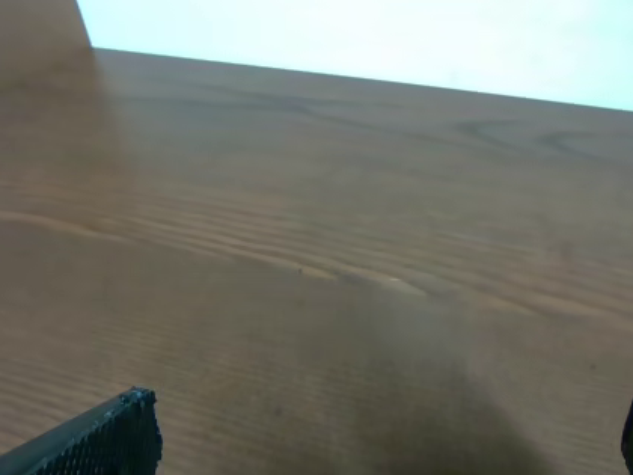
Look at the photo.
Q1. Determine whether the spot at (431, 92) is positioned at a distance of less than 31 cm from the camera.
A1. no

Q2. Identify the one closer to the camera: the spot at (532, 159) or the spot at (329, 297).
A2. The nearer to the camera, of the spot at (532, 159) and the spot at (329, 297), is the spot at (329, 297).

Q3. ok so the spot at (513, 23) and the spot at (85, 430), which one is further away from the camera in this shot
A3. Comparing how far the spot at (513, 23) and the spot at (85, 430) are from the camera, the farther is the spot at (513, 23).

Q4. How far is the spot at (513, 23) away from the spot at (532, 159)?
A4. As the crow flies, the spot at (513, 23) to the spot at (532, 159) is 17.2 cm.

